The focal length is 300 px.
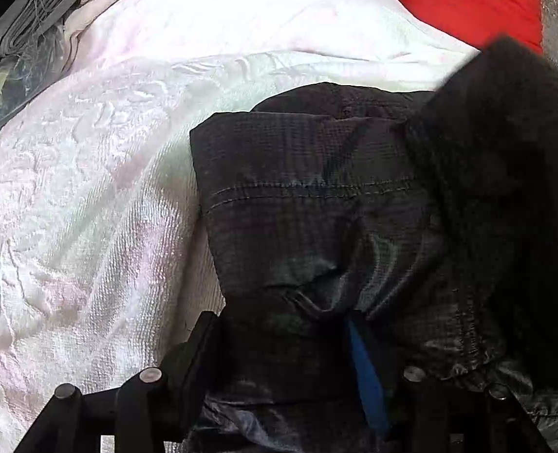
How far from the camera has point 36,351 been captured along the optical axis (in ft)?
0.398

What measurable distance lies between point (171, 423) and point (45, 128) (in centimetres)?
32.6

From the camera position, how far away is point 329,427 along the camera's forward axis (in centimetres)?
9.5

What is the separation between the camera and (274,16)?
0.297 metres

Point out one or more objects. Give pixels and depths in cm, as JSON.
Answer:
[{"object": "pale pink textured bedspread", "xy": [61, 224], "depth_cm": 17.0}]

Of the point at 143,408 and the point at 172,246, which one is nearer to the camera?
the point at 143,408

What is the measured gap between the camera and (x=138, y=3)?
28.8cm

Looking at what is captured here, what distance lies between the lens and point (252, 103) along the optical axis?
0.754 ft

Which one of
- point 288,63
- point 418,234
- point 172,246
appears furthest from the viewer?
point 288,63

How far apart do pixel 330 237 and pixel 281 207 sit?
0.024 m

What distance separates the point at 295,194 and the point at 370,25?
1.034 ft

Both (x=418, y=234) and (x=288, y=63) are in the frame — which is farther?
(x=288, y=63)

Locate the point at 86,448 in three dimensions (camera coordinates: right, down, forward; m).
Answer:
(-0.050, 0.056, 0.048)

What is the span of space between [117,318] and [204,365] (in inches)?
2.99

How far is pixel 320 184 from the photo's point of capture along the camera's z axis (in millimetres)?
129

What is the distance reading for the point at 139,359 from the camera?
118mm

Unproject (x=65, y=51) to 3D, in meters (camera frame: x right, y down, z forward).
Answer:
(-0.305, -0.258, 0.293)

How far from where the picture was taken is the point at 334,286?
11.4cm
